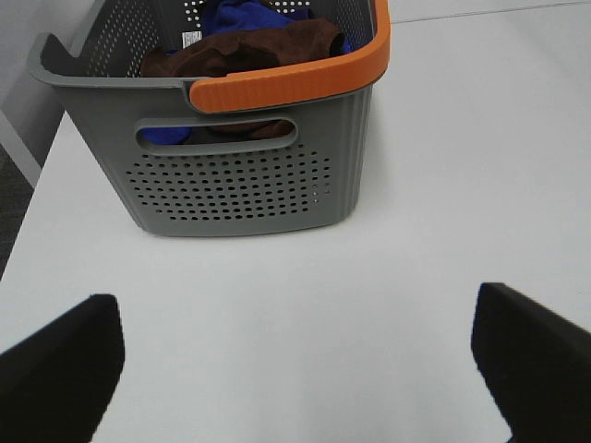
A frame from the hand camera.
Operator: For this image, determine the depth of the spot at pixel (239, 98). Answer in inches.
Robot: Roughly 12.0 inches
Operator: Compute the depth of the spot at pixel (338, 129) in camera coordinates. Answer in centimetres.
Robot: Roughly 35.2 centimetres
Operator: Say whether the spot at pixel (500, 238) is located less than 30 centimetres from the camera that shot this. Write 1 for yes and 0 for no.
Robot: 0
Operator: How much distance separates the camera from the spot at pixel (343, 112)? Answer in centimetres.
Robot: Roughly 33.8 centimetres
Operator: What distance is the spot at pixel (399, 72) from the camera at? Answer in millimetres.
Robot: Roughly 621 millimetres
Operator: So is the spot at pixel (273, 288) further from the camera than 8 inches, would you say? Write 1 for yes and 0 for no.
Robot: 1
